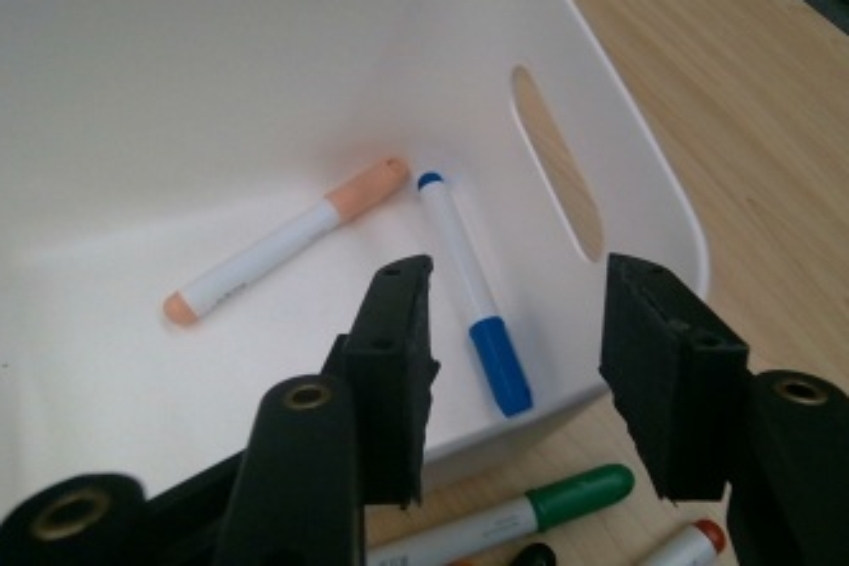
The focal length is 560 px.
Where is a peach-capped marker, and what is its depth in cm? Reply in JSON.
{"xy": [368, 189], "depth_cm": 28.1}
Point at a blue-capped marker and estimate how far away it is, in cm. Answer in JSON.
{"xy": [488, 332], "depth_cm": 24.9}
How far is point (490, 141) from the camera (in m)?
0.246
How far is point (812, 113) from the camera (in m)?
0.363
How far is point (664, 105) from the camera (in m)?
0.352
